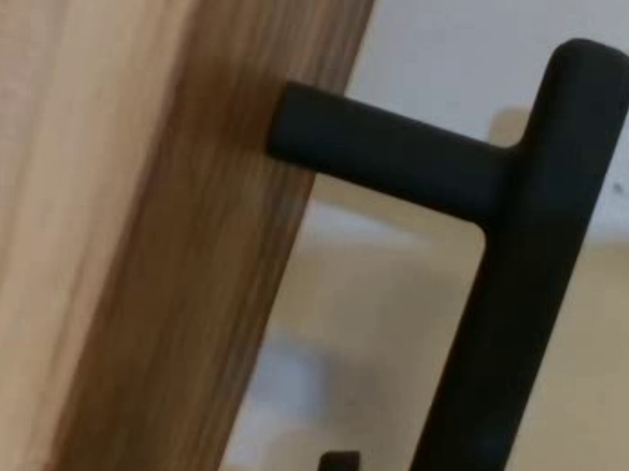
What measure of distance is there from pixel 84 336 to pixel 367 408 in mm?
130

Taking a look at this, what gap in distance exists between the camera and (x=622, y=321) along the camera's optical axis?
0.24 meters

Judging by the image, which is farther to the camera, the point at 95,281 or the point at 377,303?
the point at 377,303

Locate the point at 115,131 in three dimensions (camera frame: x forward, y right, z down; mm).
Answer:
(123, -22, -11)

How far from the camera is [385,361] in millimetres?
245

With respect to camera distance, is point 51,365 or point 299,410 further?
point 299,410

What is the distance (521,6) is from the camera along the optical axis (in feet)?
0.81

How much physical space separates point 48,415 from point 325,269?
130 millimetres

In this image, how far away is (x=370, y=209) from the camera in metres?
0.25

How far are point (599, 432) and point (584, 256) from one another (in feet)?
0.13

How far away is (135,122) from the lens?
0.12 metres

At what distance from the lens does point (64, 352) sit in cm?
12.4

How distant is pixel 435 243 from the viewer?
0.24m

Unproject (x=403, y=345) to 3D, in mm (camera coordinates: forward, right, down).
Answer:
(245, 20, 25)

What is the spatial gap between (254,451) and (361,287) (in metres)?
0.04

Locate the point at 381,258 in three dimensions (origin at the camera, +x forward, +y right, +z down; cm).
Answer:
(24.7, 1.5, 0.5)

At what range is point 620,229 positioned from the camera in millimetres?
239

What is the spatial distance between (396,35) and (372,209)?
0.131 ft

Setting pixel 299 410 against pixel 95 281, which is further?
pixel 299 410

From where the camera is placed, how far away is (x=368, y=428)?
0.24 metres
